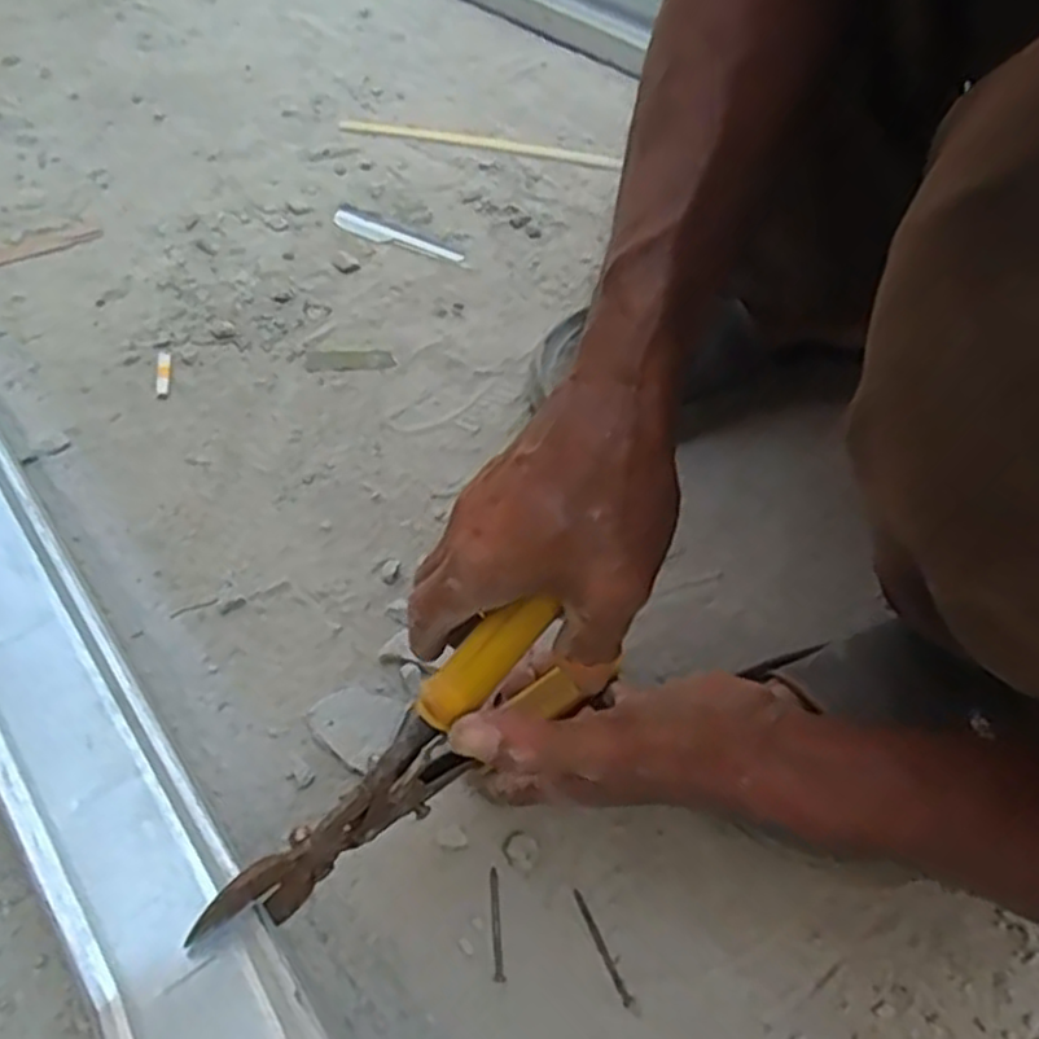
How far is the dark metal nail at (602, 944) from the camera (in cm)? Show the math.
Edge pixels: (574, 889), (631, 1007)
Actual size ~ 6.1 cm
Apparent size = sqrt((631 - 574)**2 + (1007 - 889)**2) = 131 px
Focal length ~ 890 px
Depth = focal length * actual size / apparent size = 890 * 6.1 / 131 = 41.4 cm
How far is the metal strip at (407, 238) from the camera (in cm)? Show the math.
Edge pixels: (334, 213), (463, 264)
Actual size ~ 10.4 cm
Apparent size = sqrt((463 - 334)**2 + (264 - 213)**2) = 139 px
Depth = focal length * actual size / apparent size = 890 * 10.4 / 139 = 66.6 cm
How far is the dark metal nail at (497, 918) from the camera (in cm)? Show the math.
Edge pixels: (491, 866), (500, 983)
Actual size ~ 5.5 cm
Apparent size = sqrt((500 - 491)**2 + (983 - 866)**2) = 117 px
Depth = focal length * actual size / apparent size = 890 * 5.5 / 117 = 41.8 cm
